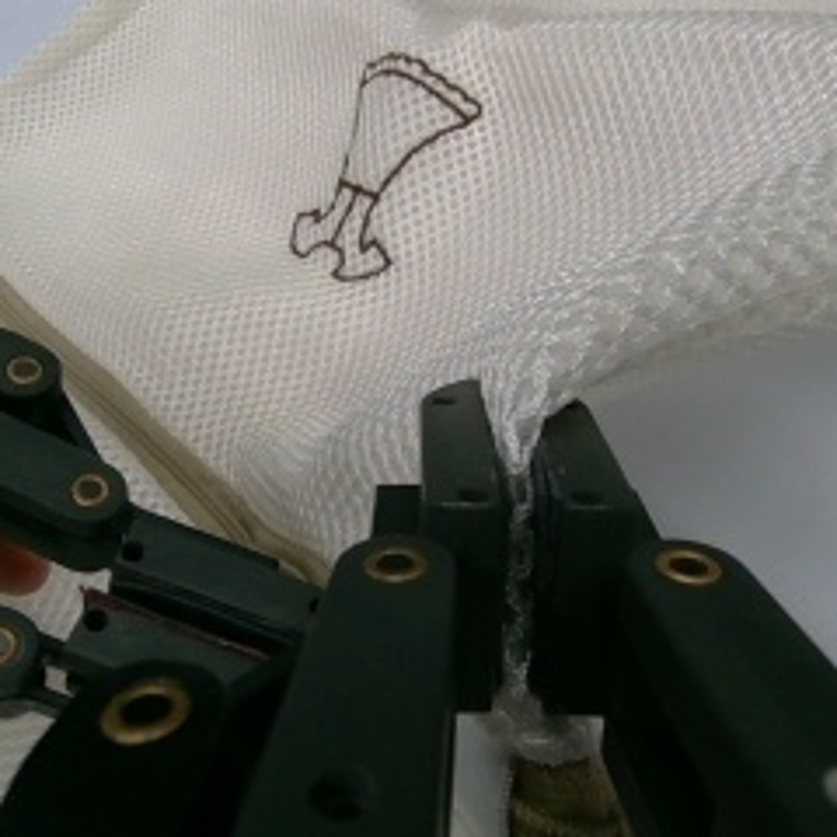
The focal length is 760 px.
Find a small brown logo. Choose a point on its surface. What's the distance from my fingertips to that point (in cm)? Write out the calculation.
Where the fingertips would meet: at (490, 476), depth ≈ 11.2 cm
Small brown logo: at (381, 158), depth ≈ 25.3 cm
Ahead = object depth − fingertip depth = 25.3 − 11.2 = 14.1 cm
Right of the fingertips ≈ -2.5 cm
Down from the fingertips ≈ -9.6 cm
Total distance = √(ahead² + right² + down²) = √(14.1² + (-2.5)² + (-9.6)²) = 17.2 cm
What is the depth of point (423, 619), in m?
0.067
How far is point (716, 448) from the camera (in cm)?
19.4
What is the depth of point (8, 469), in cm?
11.9
